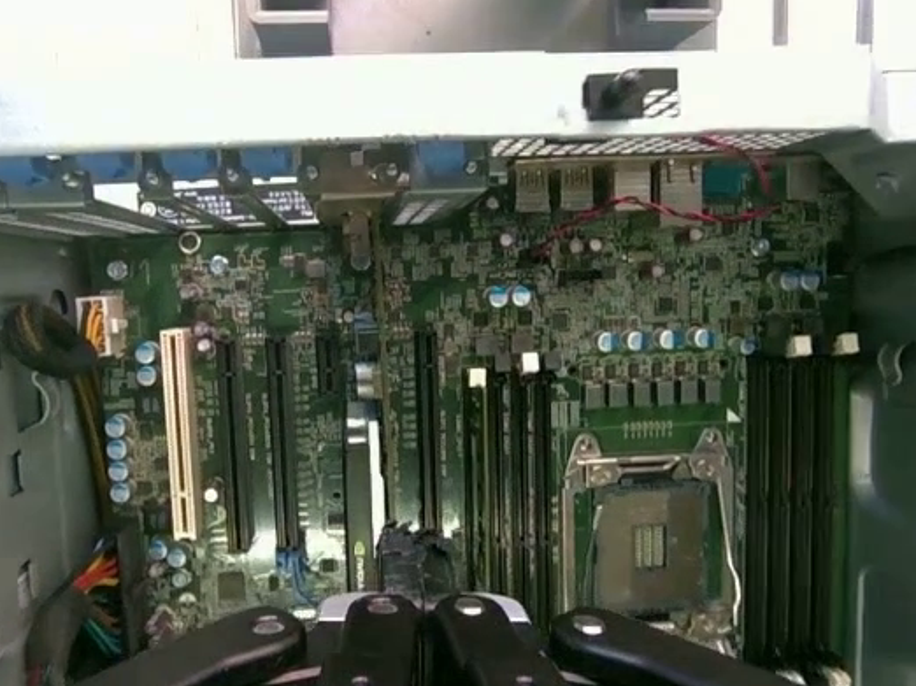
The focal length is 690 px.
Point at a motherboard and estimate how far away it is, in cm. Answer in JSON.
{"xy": [571, 385], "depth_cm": 29.5}
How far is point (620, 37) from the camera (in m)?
0.294
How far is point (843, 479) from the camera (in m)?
0.302
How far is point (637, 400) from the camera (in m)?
0.291
